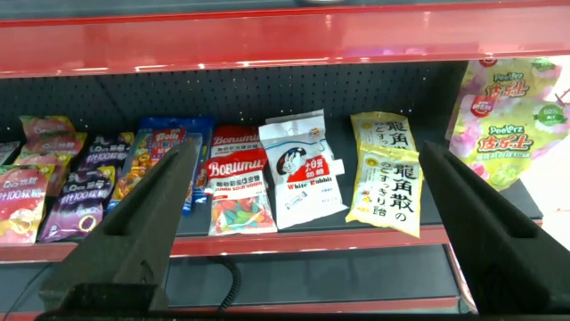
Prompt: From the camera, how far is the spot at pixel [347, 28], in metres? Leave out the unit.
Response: 0.213

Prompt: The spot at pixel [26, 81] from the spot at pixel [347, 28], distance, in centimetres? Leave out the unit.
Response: 70.6

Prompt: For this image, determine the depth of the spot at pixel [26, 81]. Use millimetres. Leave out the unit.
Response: 610

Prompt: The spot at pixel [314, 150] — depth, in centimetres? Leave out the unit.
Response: 59.1

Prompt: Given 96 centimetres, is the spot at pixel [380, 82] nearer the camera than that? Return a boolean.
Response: true

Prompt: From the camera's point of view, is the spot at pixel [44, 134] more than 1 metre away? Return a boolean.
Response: false

